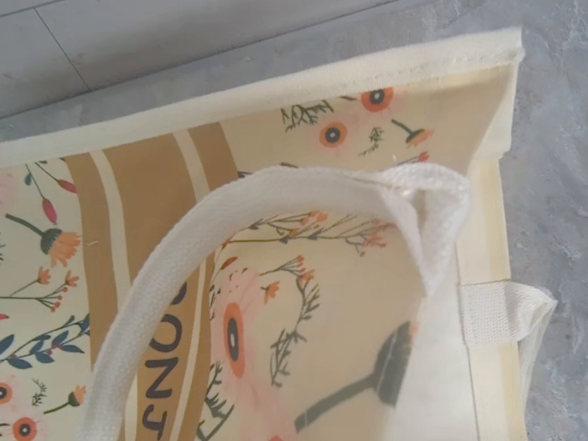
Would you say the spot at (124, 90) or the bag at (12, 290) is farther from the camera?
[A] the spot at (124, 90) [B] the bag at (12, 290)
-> A
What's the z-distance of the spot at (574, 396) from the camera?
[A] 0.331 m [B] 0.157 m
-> A
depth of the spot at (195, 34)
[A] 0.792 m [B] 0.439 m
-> B
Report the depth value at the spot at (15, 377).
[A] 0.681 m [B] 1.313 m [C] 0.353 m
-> C
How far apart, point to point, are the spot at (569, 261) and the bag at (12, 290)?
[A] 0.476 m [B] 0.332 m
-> A
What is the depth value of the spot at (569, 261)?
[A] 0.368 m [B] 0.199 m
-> A
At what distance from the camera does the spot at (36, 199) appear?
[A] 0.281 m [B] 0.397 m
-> B
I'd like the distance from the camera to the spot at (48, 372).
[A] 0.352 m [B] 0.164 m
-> A
